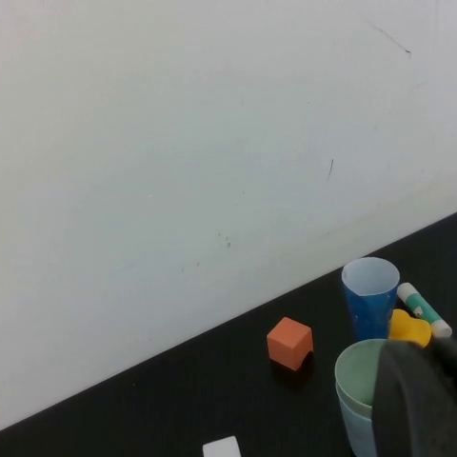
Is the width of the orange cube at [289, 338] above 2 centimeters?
Yes
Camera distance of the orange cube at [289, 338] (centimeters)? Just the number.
65.1
